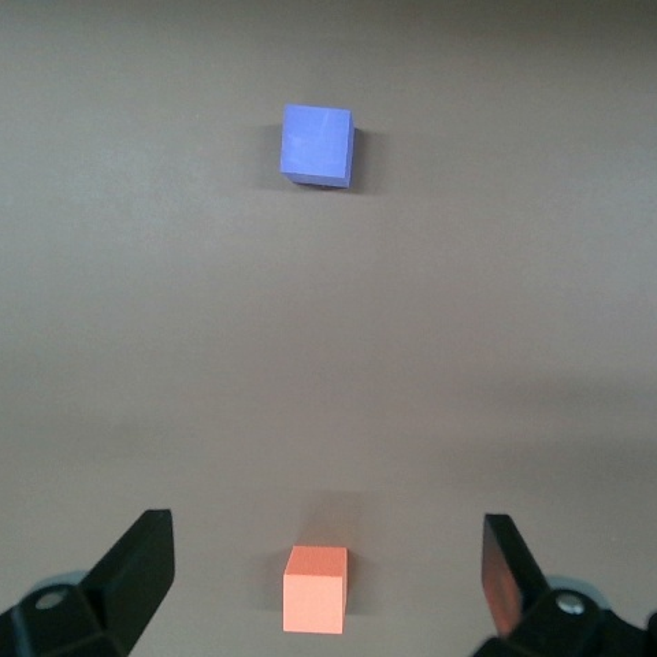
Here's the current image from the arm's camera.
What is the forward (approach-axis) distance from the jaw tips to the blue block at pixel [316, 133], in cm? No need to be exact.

33

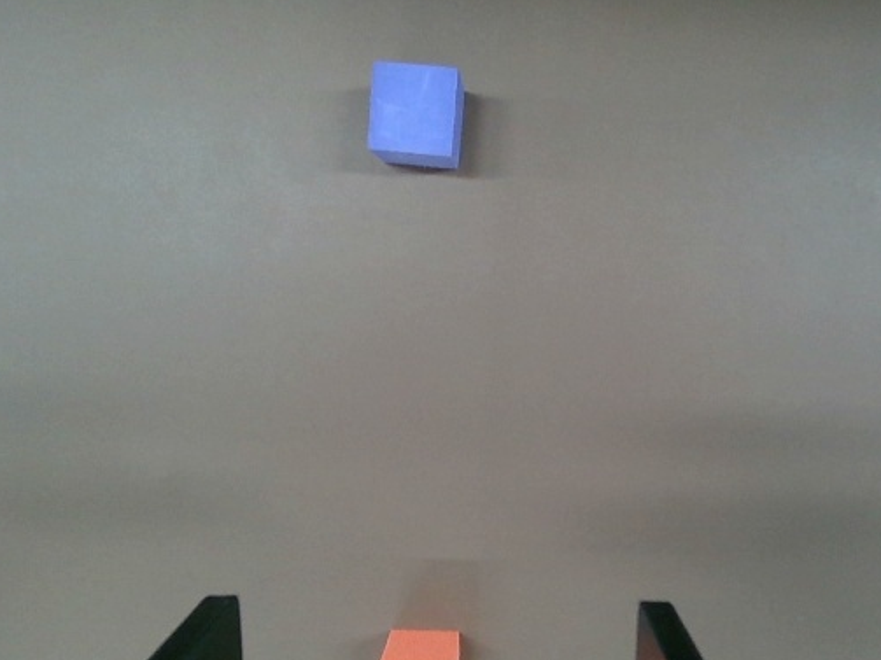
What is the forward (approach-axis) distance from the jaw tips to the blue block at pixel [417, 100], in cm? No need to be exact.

33

